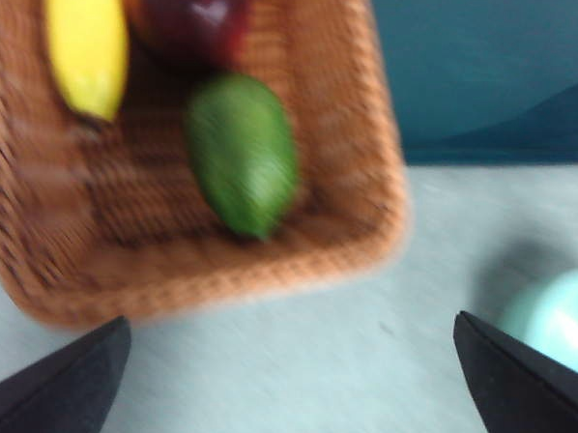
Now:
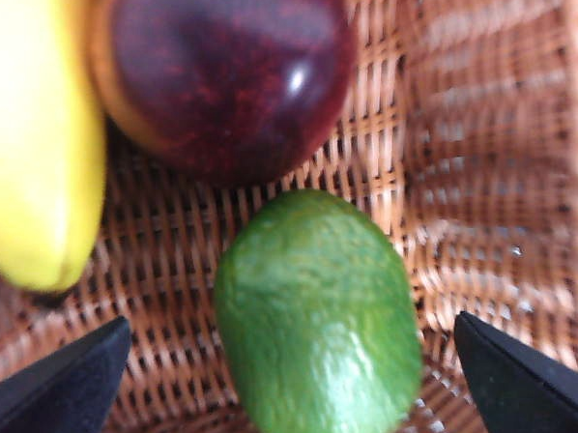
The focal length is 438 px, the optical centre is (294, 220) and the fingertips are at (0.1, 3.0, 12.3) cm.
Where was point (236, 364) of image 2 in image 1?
[196, 155]
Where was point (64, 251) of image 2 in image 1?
[105, 90]
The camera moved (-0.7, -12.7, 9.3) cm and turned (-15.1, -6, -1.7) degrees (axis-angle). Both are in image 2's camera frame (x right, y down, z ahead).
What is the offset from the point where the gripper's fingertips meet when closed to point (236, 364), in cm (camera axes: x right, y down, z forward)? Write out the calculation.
Match in image 1: (196, 155)
Lens distortion: small
With the camera's turn undone = (196, 155) rotated by (15.1, 6, 1.7) degrees = (242, 29)
Disparity in y = 29 - 364 = -335 px
Pixels from centre = 29 - 220 = -191 px
Depth = (focal length × move down - pixels from centre × move ahead) / disparity = (438 × (-12.7) - (-191) × 9.3) / (-335) = (-5562.6 - (-1776.3)) / (-335) = -3786.3 / (-335) = 11.3 cm
Right of the camera = (x - centre x) × depth / focal length = (236 - 294) × 11.3 / 438 = -1.5 cm
Down from the camera = (y - centre y) × depth / focal length = (364 - 220) × 11.3 / 438 = 3.7 cm
From the fingertips = (right, down, depth) - fingertips = (-1.5, 3.7, 11.3) - (0.1, 3.0, 12.3) = (-1.6, 0.7, -1.0) cm
Is that point where the fingertips would close? yes
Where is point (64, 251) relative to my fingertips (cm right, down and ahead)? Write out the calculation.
Match in image 1: (105, 90)
Lens distortion: small
With the camera's turn undone = (105, 90) rotated by (15.1, 6, 1.7) degrees = (144, -47)
Disparity in y = -47 - 251 = -298 px
Pixels from centre = -47 - 220 = -267 px
Depth = (focal length × move down - pixels from centre × move ahead) / disparity = (438 × (-12.7) - (-267) × 9.3) / (-298) = (-5562.6 - (-2483.1)) / (-298) = -3079.5 / (-298) = 10.3 cm
Right of the camera = (x - centre x) × depth / focal length = (64 - 294) × 10.3 / 438 = -5.4 cm
Down from the camera = (y - centre y) × depth / focal length = (251 - 220) × 10.3 / 438 = 0.7 cm
From the fingertips = (right, down, depth) - fingertips = (-5.4, 0.7, 10.3) - (0.1, 3.0, 12.3) = (-5.5, -2.3, -2.0) cm
Is that point where the fingertips would close? no
